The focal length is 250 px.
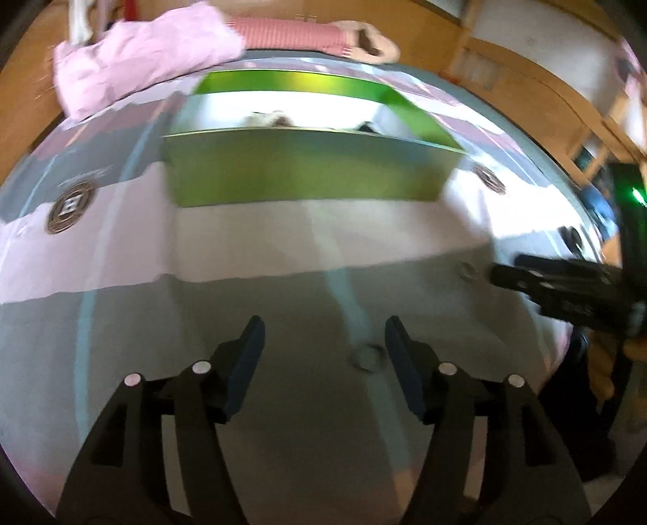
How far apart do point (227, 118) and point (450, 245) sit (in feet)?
1.082

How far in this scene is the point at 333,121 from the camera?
0.340 meters

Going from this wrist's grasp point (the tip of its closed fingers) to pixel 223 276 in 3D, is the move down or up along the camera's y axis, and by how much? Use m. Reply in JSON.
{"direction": "up", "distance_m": 0.021}

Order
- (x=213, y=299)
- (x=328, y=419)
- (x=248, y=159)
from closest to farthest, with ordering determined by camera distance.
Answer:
(x=328, y=419) < (x=213, y=299) < (x=248, y=159)

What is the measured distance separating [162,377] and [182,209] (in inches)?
5.52

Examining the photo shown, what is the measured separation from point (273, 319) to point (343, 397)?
66 mm

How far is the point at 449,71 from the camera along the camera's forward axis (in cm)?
124.3

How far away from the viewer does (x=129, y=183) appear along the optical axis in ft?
0.648

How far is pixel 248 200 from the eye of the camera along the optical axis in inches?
8.17

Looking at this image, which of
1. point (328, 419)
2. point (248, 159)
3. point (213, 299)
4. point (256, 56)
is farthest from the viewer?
point (256, 56)

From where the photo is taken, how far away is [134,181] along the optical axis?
20.0cm

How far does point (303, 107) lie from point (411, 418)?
1.282 ft

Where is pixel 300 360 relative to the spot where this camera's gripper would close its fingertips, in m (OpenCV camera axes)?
(-0.014, 0.028, 0.011)

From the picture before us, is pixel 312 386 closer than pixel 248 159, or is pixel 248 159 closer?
pixel 312 386

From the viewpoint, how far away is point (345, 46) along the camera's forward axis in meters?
0.789

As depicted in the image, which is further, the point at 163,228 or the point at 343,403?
the point at 163,228

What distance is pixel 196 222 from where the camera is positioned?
18.6 cm

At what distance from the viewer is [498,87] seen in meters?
0.977

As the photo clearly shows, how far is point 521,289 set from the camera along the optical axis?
5.61 inches

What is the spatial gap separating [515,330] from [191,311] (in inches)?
10.94

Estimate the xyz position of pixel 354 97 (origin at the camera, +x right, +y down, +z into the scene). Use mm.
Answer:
(47, -248, 328)

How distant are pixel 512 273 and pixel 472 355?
0.072m

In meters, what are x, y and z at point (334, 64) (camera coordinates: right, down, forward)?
(0.035, -0.626, 0.630)

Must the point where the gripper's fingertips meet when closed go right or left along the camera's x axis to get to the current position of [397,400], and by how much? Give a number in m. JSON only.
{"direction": "right", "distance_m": 0.047}

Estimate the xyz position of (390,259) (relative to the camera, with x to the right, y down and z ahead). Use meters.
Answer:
(0.056, 0.002, 0.202)

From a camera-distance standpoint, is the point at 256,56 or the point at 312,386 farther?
the point at 256,56

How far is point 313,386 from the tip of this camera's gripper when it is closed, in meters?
0.043
